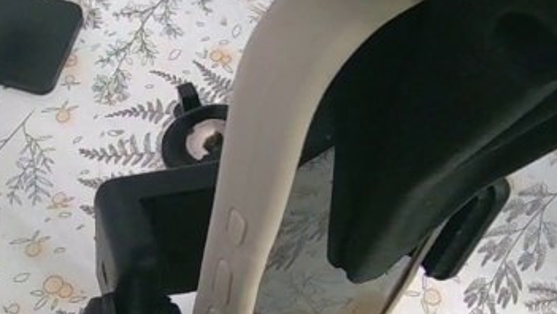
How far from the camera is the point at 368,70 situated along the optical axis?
0.329ft

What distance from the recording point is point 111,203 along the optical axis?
0.136 m

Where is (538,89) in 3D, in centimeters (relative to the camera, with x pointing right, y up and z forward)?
(2.6, 0.7, 7.8)

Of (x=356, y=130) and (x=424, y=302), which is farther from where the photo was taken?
(x=424, y=302)

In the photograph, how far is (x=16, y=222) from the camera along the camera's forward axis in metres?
0.364

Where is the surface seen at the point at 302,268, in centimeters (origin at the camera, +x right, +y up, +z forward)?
(0.4, -2.2, 13.5)

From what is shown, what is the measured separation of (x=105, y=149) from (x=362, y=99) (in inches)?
12.43

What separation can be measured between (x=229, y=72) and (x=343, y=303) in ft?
1.014

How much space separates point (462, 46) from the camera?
8.1 cm

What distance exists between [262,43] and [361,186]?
0.038 m

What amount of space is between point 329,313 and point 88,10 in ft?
1.165

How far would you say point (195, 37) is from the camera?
1.482 ft

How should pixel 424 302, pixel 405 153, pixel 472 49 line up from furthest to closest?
pixel 424 302 → pixel 405 153 → pixel 472 49

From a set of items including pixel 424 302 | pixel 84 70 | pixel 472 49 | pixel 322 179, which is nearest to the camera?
pixel 472 49

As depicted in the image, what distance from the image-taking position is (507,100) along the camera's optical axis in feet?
0.267

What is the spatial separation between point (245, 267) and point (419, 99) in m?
0.033

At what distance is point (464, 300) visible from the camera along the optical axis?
1.285ft

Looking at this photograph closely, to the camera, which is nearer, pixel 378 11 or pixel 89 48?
pixel 378 11

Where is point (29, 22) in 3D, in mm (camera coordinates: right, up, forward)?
(-160, 87, 427)

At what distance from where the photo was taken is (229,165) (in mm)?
95

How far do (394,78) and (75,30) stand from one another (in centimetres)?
37.2

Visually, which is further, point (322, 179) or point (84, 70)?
point (84, 70)

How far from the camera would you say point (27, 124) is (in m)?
0.397
